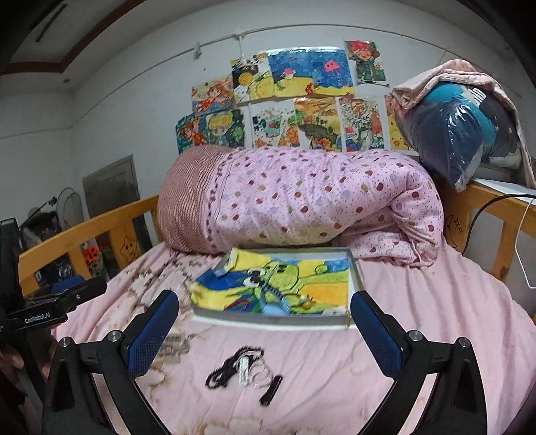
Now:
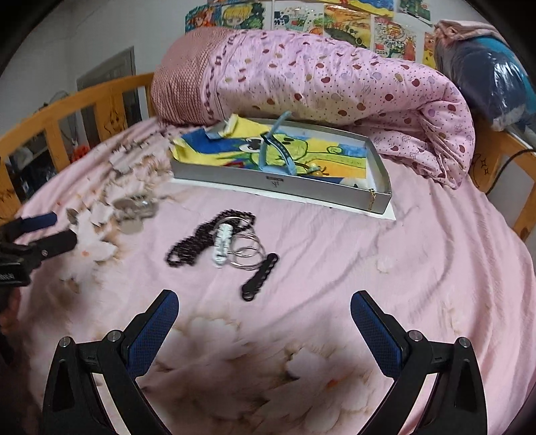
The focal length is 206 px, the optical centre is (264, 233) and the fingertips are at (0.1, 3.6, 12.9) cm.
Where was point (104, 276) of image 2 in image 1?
[160, 395]
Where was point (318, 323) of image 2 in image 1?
[311, 413]
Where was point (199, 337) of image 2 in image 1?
[236, 429]
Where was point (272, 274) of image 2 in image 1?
[279, 388]
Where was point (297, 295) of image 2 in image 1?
[297, 399]
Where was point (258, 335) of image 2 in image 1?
[273, 425]
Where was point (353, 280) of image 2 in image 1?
[334, 384]
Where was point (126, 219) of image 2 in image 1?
[167, 354]
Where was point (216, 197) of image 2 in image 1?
[232, 335]
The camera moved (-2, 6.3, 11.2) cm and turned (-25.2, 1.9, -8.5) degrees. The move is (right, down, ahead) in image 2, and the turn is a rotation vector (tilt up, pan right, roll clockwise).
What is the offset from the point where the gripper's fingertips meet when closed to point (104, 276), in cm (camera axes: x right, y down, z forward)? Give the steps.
In image 1: (160, 395)
Lens distortion: too large to triangulate
Depth ≈ 17.1 cm
Right of the camera ≈ -17.4 cm
Down from the camera ≈ 4.7 cm
Offset = (right, down, depth) − fingertips = (-17.4, 4.7, 17.1) − (0.1, 3.6, 12.9) = (-17.5, 1.1, 4.2) cm
Between the fingers? no
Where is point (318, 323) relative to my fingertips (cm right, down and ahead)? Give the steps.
In image 1: (311, 413)
Lens distortion: significant, but it mostly cancels in the depth
Without the rotation = (311, 413) rotated by (25.2, -1.9, 8.5) degrees = (279, 295)
Shift in x = 279 − 318 = -39 px
Pixels from centre = 279 − 264 = 15 px
Depth = (focal length × move right − pixels from centre × move ahead) ÷ shift = (206 × (-2) − 15 × 11.2) ÷ (-39) = (-412 − 168) ÷ (-39) = -580 ÷ (-39) = 14.9 cm
Right of the camera ≈ 4.3 cm
Down from the camera ≈ 7.2 cm
Offset = (right, down, depth) − fingertips = (4.3, 7.2, 14.9) − (0.1, 3.6, 12.9) = (4.2, 3.6, 2.0) cm
Between the fingers? no
